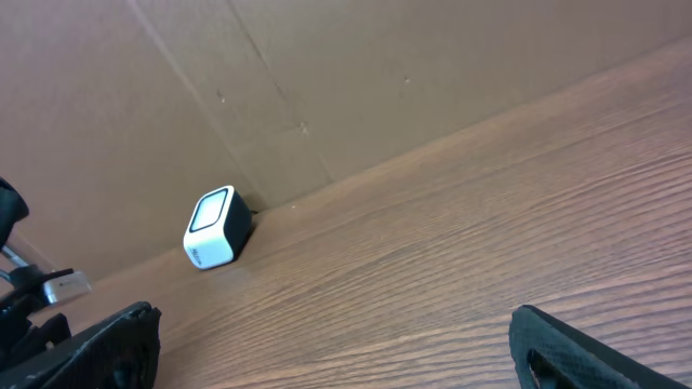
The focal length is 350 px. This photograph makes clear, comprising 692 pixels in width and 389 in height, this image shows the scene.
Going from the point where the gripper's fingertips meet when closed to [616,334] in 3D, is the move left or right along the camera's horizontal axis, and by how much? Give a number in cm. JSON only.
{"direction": "right", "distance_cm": 18.0}

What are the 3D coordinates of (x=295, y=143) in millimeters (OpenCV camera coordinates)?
(-85, -90, 630)

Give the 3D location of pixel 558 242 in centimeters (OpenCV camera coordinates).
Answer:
(19.1, 4.4, 30.8)

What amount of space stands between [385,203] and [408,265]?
144mm

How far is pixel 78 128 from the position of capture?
2.169ft

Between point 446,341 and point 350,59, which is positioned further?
point 350,59

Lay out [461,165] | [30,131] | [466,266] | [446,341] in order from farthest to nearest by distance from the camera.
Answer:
[30,131] → [461,165] → [466,266] → [446,341]

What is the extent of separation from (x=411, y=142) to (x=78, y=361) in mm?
579

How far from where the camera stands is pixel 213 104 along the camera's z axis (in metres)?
0.607

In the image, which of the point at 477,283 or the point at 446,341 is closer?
the point at 446,341

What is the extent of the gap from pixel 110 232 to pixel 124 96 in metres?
0.350

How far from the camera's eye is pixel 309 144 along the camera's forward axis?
2.063ft

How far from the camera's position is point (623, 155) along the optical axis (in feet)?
1.181

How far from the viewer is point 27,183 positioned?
0.749m

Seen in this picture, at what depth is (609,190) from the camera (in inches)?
12.95

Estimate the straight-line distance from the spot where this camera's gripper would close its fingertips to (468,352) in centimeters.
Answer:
21.3

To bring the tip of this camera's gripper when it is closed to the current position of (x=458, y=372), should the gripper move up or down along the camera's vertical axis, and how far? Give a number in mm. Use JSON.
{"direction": "down", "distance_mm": 97}

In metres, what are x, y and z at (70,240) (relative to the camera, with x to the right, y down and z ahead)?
(-0.649, 0.113, 0.828)

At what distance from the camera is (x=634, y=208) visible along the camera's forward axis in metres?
0.300

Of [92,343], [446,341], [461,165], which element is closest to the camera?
[92,343]

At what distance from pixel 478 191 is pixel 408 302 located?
0.563 feet

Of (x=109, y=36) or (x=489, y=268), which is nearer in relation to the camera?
(x=489, y=268)

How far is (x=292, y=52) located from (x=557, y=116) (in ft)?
1.307

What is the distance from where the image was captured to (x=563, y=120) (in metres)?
0.465

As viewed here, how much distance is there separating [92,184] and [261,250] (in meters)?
0.437

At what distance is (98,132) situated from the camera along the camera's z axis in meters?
0.662

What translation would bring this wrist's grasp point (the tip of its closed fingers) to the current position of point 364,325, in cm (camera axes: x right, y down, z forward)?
(2.1, 9.2, 23.9)
